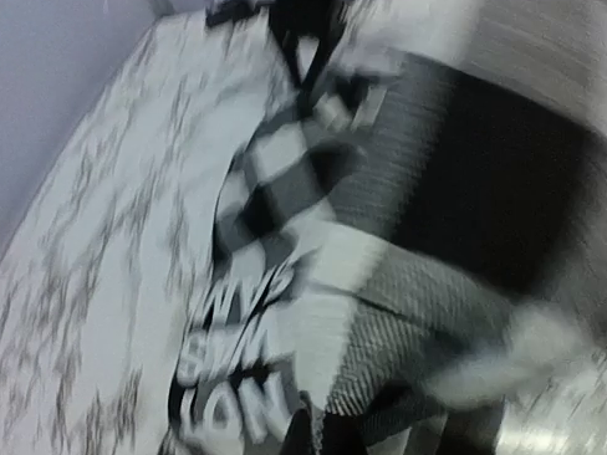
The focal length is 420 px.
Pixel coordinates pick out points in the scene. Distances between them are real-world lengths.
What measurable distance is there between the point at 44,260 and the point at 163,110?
0.772ft

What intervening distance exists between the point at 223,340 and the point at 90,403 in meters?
0.15

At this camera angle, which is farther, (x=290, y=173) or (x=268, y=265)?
(x=290, y=173)

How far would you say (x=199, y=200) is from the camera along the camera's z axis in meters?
0.40

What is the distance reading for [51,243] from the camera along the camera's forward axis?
44.3 cm

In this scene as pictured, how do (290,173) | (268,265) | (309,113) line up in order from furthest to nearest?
(309,113) > (290,173) > (268,265)

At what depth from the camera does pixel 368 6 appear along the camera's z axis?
47.3 cm

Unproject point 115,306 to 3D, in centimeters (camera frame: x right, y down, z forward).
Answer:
(-18.0, 7.6, 37.0)

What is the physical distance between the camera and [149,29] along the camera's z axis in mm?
624

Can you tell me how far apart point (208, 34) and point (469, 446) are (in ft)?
1.90

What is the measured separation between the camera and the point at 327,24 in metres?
0.33

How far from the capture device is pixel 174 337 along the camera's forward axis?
1.102 feet

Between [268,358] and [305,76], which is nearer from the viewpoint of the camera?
[268,358]

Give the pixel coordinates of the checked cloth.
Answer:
(412,287)

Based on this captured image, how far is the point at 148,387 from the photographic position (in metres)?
0.32

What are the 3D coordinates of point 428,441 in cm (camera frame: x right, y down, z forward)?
(7.9, 13.9, 23.8)

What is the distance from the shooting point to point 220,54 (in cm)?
51.2

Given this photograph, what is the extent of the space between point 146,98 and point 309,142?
280mm
